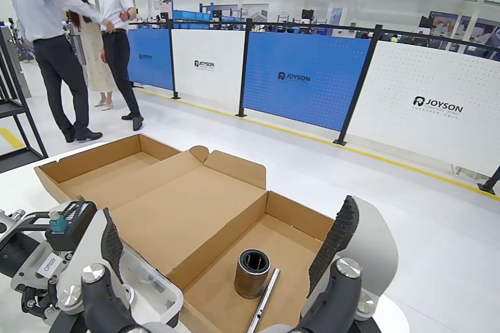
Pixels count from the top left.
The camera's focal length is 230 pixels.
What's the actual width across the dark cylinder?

5.0 centimetres.

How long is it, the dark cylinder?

8.2 centimetres.

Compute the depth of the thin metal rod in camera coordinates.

36.3 centimetres.

